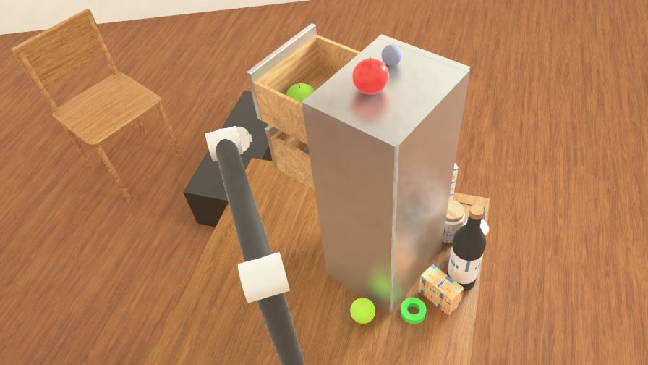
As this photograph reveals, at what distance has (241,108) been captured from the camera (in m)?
2.89

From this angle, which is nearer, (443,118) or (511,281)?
(443,118)

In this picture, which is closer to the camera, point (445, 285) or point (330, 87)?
point (330, 87)

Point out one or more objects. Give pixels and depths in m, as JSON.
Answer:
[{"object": "box", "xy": [440, 290], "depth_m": 1.264}, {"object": "bottle", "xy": [467, 250], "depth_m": 1.208}, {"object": "ball", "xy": [391, 54], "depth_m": 0.974}]

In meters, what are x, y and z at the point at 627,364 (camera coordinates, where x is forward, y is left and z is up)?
(2.078, -1.225, -0.734)

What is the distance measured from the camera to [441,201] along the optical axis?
122.7 cm

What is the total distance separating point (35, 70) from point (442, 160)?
2.26 m

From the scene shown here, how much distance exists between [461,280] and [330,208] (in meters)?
0.41

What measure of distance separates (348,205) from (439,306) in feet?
1.40

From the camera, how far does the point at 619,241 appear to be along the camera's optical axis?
244.9cm

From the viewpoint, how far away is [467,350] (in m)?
1.25

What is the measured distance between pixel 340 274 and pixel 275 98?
0.54 metres

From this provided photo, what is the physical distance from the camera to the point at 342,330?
130.6 centimetres

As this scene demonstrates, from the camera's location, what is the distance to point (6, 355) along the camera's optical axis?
2325mm

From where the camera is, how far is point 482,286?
2.35 m

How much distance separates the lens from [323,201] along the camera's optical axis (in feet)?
3.79

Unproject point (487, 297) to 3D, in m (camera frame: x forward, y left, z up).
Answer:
(2.318, -0.738, -0.516)

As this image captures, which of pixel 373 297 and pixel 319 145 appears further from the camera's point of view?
pixel 373 297
